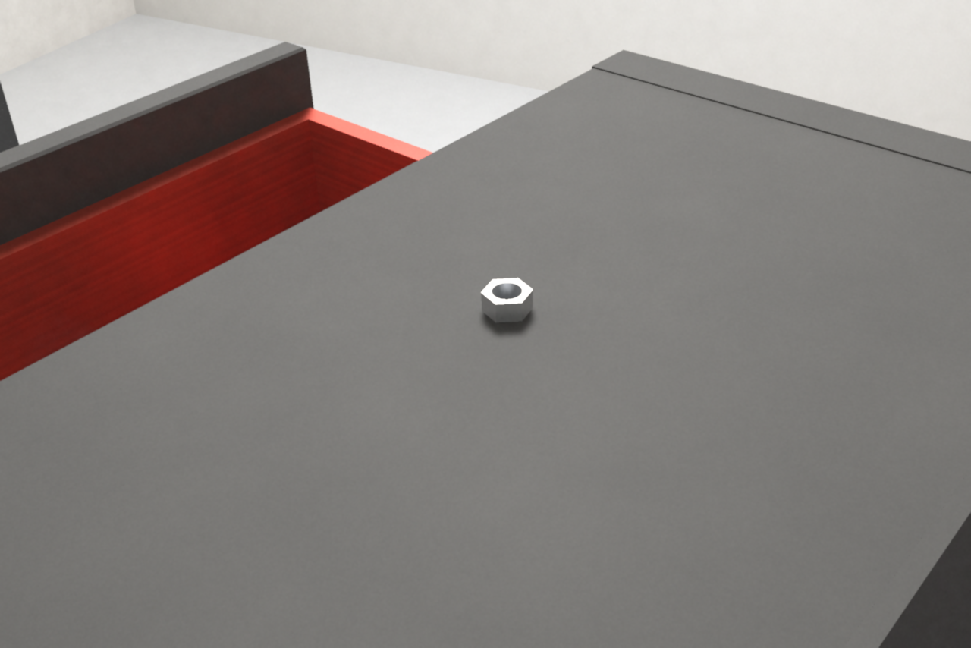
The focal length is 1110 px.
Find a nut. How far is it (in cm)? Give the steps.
Pixel: (507, 300)
Opposite edges: (482, 301), (532, 299)
Size in the image = √((532 - 482)² + (301 - 299)²) = 50 px
Real size ≈ 1.1 cm
Distance from the camera = focal length · real size / size in the image = 1110 · 1.1 / 50 = 24.4 cm
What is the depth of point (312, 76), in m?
3.696
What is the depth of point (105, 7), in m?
4.118
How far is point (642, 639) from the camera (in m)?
0.167
